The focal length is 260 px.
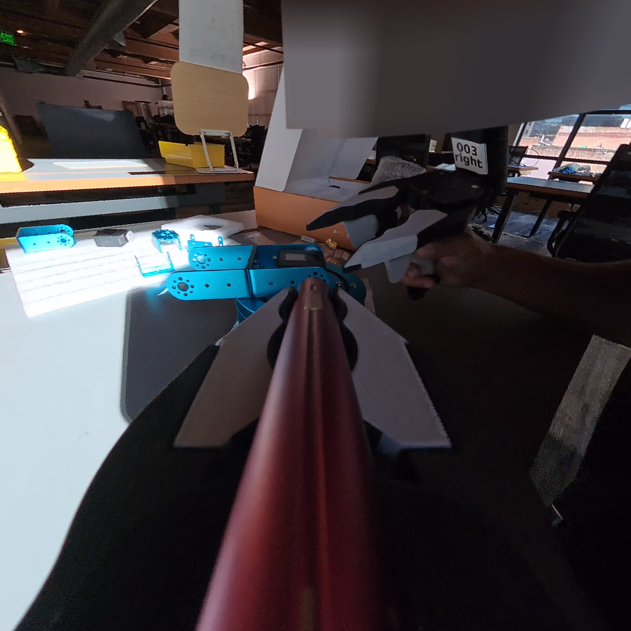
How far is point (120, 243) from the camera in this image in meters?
0.46

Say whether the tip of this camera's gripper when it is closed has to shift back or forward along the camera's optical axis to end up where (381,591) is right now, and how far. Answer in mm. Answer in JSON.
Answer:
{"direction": "back", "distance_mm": 113}

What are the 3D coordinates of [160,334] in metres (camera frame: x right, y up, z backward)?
(-0.169, -0.020, -0.289)

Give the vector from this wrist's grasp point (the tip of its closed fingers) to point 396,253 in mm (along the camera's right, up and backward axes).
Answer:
(68, 37, -69)

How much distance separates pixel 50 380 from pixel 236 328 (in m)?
0.24

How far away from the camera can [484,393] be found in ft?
0.81

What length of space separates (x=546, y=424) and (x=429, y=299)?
0.671 feet

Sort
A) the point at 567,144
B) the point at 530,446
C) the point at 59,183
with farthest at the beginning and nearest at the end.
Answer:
the point at 567,144 > the point at 59,183 > the point at 530,446

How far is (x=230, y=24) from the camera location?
3.296ft

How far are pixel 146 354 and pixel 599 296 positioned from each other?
48.9 cm

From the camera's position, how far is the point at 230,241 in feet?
1.73

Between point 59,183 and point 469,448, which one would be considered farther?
point 59,183

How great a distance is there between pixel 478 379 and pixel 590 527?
12.0 cm

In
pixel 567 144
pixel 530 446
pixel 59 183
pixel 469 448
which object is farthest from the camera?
pixel 567 144

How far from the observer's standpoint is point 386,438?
0.07 meters

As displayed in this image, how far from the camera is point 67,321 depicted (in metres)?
0.30

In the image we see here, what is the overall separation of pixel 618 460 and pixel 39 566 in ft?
1.17

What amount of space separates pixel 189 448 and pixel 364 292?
21.1 centimetres

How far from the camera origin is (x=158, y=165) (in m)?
1.36

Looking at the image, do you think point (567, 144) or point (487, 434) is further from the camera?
point (567, 144)

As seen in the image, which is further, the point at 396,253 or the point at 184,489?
the point at 396,253

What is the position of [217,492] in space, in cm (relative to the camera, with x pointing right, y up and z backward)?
(-1.9, -3.4, -5.1)

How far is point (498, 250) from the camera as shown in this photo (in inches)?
11.70

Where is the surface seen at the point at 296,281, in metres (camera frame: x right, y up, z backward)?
(-0.015, 0.028, -0.216)

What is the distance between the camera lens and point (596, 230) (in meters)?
1.63

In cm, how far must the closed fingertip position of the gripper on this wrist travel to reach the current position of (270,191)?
49.8

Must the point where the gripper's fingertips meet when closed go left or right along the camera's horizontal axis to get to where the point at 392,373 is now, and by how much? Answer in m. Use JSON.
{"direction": "right", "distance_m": 0.024}
